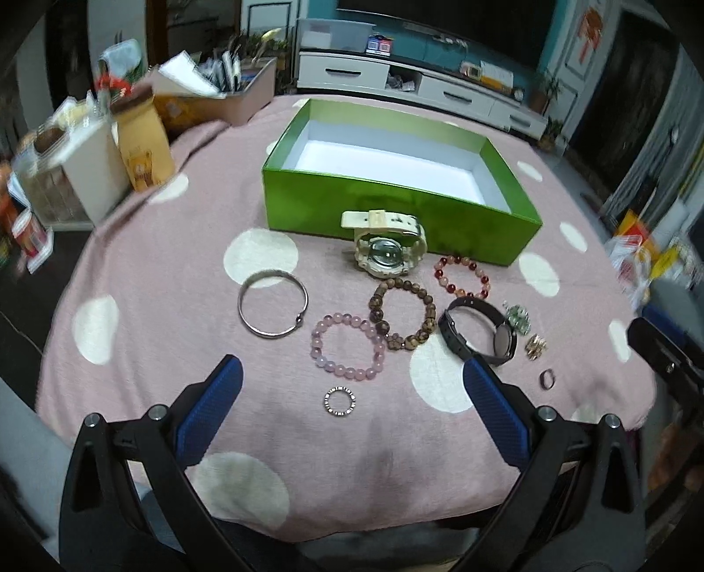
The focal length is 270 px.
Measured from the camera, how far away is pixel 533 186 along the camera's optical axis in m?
0.43

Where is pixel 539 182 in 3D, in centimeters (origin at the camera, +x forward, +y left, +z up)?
(45.2, -40.3, 20.6)

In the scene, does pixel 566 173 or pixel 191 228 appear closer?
pixel 191 228

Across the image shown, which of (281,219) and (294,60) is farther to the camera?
(294,60)

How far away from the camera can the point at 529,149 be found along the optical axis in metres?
0.57

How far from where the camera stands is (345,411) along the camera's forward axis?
6.85 inches

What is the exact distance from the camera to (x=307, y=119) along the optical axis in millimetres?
333

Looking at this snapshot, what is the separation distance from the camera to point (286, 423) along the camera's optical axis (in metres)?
0.16

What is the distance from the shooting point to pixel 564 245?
0.34 metres

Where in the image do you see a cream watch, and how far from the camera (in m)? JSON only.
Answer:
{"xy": [385, 246], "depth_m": 0.248}

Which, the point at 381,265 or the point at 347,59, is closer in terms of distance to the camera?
the point at 381,265

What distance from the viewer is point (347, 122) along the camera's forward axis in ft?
1.14

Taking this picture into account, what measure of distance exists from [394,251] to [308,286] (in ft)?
0.28

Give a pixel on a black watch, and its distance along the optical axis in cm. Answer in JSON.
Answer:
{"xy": [479, 330], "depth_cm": 22.8}

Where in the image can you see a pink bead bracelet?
[347, 347]

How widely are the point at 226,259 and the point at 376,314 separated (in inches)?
5.76

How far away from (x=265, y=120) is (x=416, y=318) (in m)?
0.43

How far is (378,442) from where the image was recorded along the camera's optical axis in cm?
16.4

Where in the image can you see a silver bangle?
(273, 310)

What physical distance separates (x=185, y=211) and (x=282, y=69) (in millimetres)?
1860

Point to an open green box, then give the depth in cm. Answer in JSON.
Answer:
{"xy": [396, 206], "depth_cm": 22.6}

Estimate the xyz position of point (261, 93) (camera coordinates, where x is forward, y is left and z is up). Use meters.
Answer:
(0.414, 0.176, 0.359)

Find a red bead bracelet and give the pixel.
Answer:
[462, 276]
